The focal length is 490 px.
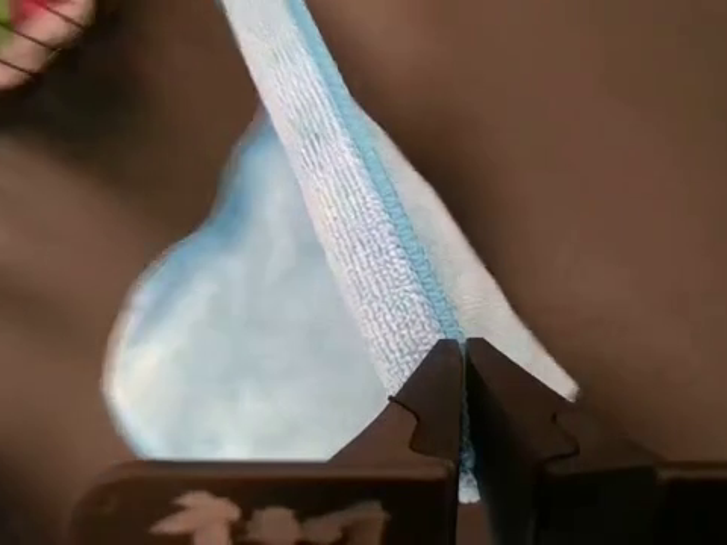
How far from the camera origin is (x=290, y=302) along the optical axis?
9.75 inches

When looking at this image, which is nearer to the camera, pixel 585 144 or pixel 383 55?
pixel 585 144

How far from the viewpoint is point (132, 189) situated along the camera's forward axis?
32.3 cm

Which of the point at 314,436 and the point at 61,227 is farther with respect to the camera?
the point at 61,227

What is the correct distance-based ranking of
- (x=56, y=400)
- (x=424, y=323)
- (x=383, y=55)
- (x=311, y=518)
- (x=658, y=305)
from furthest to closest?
(x=56, y=400) > (x=383, y=55) > (x=658, y=305) > (x=424, y=323) > (x=311, y=518)

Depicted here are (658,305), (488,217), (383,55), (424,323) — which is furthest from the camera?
(383,55)

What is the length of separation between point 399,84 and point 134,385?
20.8cm

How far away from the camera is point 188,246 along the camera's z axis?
28.0 centimetres

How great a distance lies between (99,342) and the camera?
1.001 feet

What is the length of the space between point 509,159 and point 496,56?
0.182 ft

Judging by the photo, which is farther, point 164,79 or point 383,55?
point 164,79

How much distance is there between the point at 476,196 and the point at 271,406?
0.139 meters

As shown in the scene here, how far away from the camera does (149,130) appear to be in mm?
329

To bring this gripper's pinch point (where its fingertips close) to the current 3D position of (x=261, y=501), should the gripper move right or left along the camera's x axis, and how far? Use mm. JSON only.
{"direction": "left", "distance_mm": 29}

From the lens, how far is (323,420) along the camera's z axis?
22.9cm

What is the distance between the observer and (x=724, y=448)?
15.9cm

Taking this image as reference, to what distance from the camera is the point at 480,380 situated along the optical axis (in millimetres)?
83

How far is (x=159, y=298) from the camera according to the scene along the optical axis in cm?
27.3

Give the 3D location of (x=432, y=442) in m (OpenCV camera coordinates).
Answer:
(0.009, 0.022, 0.061)

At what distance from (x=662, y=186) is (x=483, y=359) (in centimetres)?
14.7

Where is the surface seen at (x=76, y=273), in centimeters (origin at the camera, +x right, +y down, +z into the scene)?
(-18.0, 0.1, 32.8)

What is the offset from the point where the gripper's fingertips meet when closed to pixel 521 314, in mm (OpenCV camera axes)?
(45, -2, 93)

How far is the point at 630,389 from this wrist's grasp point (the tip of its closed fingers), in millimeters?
109

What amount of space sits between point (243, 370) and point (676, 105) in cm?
23.1

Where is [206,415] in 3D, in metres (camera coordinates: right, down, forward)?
(-0.077, 0.071, 0.252)

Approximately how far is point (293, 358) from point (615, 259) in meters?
0.153

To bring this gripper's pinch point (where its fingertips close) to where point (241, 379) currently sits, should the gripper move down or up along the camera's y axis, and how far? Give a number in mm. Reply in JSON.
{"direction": "down", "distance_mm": 34}
